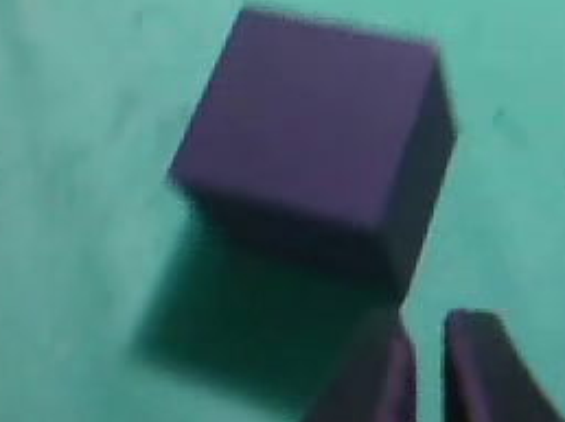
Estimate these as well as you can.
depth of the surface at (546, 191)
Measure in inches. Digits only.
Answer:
12.2
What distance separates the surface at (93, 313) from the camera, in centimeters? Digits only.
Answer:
33.1
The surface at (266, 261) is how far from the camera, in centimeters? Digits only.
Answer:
32.4
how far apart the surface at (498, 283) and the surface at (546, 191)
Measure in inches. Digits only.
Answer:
1.2
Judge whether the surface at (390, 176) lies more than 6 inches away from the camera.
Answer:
yep
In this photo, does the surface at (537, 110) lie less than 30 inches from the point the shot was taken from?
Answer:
yep
